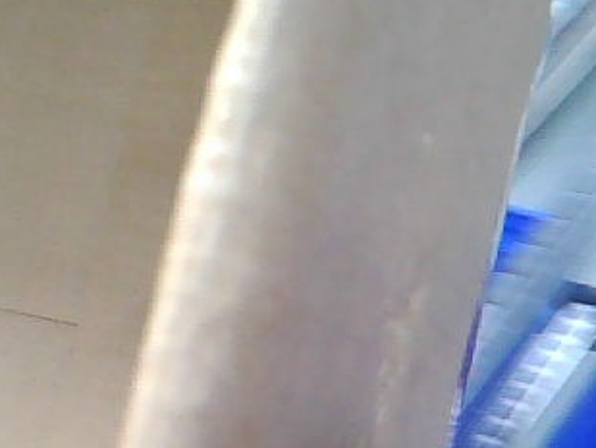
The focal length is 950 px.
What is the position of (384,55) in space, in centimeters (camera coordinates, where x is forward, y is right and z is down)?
(9.6, 0.8, -1.7)

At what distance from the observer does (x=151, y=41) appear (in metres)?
0.355

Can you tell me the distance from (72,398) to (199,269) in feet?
0.948

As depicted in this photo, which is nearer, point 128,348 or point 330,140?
point 330,140

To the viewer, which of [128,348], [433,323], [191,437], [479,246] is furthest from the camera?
[128,348]

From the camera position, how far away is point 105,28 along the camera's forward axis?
36.0cm

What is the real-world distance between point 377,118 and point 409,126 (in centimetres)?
1.6

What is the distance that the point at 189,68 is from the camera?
34.8 centimetres

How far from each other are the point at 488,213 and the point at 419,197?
8.0 cm

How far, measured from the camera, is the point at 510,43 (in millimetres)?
174

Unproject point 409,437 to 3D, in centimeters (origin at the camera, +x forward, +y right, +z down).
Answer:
(14.8, 1.7, 3.3)

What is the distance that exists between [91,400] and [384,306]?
0.810 feet

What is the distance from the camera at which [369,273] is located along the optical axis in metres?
0.105

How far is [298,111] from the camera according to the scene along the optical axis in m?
0.077

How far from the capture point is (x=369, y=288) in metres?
0.106

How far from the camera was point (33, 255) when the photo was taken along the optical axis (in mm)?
356

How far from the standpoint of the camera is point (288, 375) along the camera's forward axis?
0.081 m

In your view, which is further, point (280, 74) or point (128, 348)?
point (128, 348)

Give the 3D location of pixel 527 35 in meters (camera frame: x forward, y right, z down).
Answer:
(0.192, 0.044, -0.036)

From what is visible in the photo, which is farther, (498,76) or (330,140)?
(498,76)

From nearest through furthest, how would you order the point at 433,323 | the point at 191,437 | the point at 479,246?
1. the point at 191,437
2. the point at 433,323
3. the point at 479,246

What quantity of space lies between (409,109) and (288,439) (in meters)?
0.044

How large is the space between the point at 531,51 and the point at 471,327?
0.202 feet
